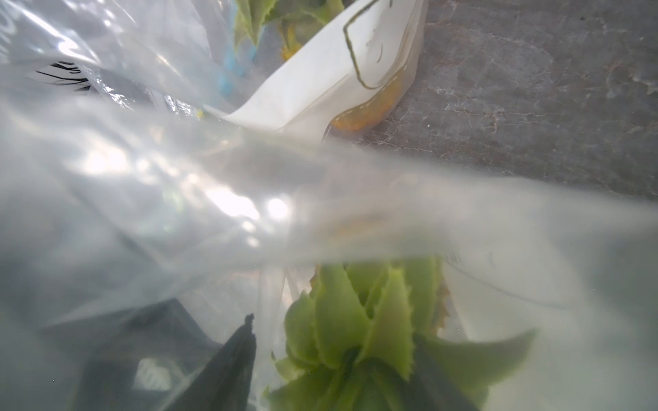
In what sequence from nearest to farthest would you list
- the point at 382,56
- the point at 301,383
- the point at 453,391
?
1. the point at 453,391
2. the point at 301,383
3. the point at 382,56

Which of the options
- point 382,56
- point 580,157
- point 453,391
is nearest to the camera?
point 453,391

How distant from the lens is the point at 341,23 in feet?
0.303

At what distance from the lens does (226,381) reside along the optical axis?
6.8 cm

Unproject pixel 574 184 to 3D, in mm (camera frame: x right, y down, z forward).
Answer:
(222, -16, 201)

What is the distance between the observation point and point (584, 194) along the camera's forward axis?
19.9 centimetres

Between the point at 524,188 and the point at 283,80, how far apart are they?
0.234 m

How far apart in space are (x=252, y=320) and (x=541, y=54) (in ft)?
1.309

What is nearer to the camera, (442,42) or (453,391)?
(453,391)

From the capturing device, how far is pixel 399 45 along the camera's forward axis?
0.123 metres

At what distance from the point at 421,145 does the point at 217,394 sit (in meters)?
0.242

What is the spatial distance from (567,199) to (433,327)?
20.8 cm

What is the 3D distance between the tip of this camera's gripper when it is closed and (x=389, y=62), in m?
0.130

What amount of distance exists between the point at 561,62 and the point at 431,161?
0.430 feet

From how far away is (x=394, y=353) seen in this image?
71 millimetres

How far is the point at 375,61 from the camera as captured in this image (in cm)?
10.9

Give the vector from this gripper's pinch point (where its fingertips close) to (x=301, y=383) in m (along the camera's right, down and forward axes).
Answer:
(-0.008, 0.009, -0.014)

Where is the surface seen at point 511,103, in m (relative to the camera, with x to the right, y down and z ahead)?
(0.177, -0.089, 0.215)

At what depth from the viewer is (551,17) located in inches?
8.14

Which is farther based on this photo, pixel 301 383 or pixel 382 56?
pixel 382 56

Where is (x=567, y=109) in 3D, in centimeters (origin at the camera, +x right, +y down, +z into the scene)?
(21.7, -7.8, 20.3)

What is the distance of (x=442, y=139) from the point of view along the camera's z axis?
0.232 meters

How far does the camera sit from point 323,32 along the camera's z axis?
0.305ft

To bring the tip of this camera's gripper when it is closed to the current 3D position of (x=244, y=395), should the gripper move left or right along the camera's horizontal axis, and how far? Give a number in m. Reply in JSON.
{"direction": "left", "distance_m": 0.029}

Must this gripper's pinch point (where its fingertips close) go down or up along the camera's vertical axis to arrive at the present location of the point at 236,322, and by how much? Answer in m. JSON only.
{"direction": "down", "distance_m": 0.093}

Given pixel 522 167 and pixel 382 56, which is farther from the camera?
pixel 522 167

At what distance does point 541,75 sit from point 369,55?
0.699ft
